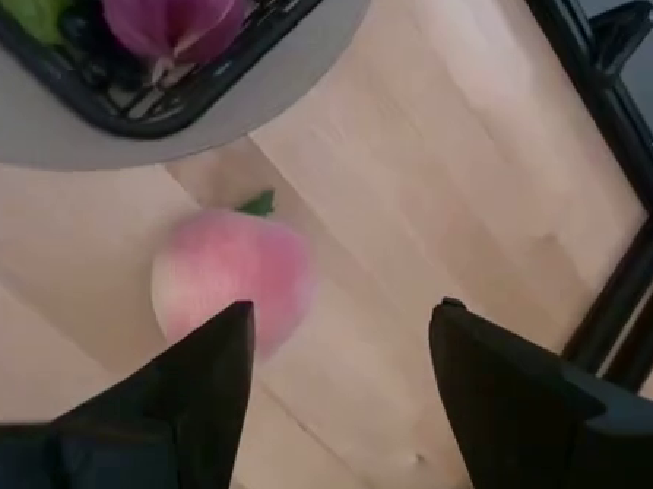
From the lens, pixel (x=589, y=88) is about three hundred seventy-five millimetres away.
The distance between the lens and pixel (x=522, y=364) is seventy-six millimetres.
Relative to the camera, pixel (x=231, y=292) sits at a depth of two hundred twenty-three millimetres.
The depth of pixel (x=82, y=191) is two hundred twenty-six millimetres.
